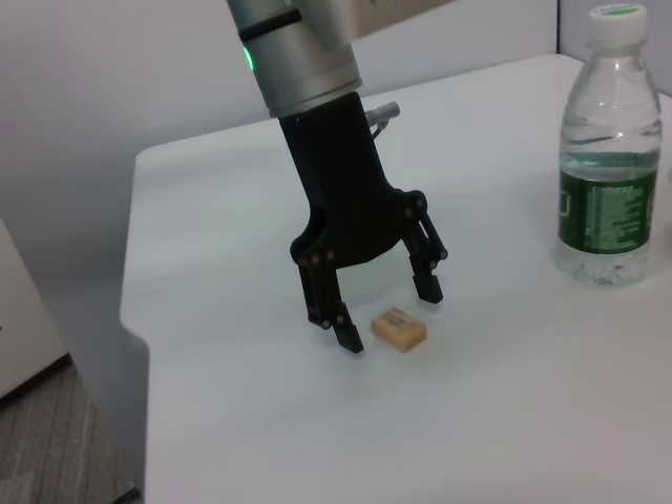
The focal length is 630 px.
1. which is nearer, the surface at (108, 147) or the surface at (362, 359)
the surface at (362, 359)
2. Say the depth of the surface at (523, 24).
87.6cm
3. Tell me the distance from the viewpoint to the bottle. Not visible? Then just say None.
41.3cm
